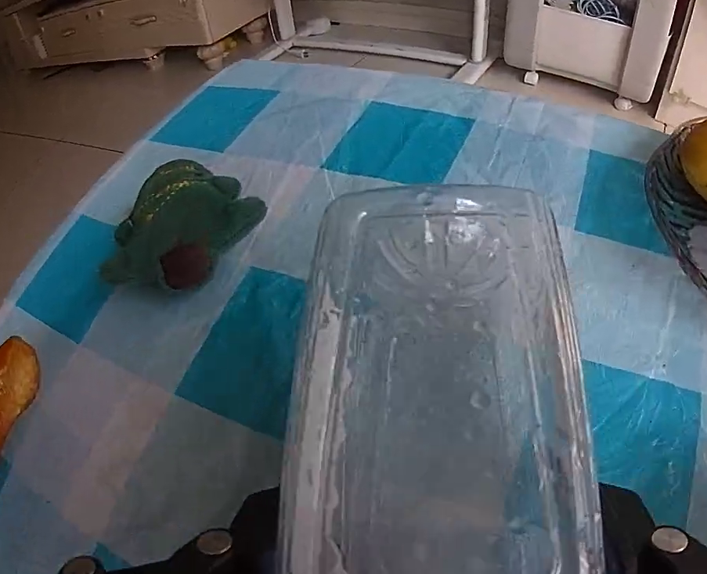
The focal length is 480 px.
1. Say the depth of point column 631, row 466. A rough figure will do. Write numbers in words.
Eleven centimetres
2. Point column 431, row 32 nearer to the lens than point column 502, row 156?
No
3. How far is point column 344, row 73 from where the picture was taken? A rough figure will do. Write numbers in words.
Twenty-six centimetres
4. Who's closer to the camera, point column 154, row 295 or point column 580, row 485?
Point column 580, row 485
